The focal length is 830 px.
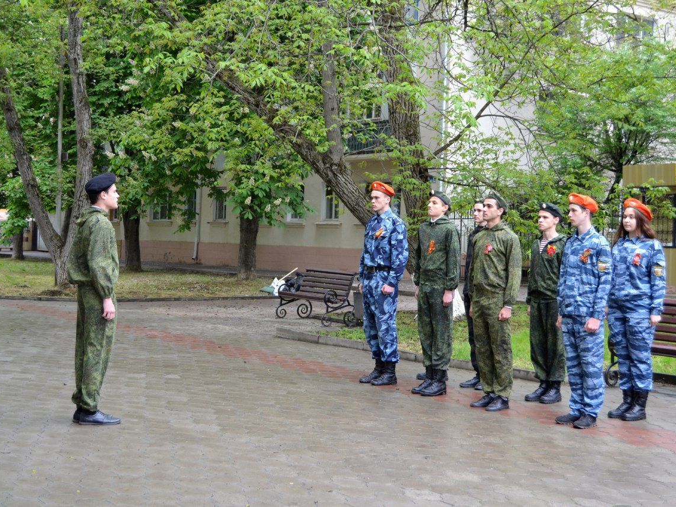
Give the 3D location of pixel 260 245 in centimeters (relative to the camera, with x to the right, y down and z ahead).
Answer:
(-328, -33, 3496)

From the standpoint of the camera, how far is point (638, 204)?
7.82 m

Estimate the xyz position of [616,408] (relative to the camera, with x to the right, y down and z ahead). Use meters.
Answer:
(2.60, 1.45, 7.80)

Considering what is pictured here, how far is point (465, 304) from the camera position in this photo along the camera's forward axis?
9.40 meters

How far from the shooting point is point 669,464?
6032mm

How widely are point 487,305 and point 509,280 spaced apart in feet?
1.01

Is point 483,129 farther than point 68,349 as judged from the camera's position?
Yes

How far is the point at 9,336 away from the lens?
477 inches

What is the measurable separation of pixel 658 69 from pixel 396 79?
1101 cm

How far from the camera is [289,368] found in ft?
32.9

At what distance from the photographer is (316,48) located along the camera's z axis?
44.6 ft

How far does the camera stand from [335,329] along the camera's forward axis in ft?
45.0

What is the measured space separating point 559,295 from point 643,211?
1172mm

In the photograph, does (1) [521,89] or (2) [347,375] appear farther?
(1) [521,89]

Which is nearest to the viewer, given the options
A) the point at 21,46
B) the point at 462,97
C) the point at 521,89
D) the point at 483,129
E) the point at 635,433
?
the point at 635,433

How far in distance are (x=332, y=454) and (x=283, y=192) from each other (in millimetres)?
19580

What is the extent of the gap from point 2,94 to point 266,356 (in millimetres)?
11930

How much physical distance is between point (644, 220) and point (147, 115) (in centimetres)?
1497

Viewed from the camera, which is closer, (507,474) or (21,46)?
(507,474)

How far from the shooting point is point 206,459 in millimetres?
5664

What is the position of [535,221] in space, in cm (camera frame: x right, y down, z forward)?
(351, -57, 1481)

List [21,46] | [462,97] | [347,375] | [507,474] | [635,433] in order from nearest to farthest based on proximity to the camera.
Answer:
[507,474]
[635,433]
[347,375]
[462,97]
[21,46]

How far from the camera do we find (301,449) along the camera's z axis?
19.9 ft
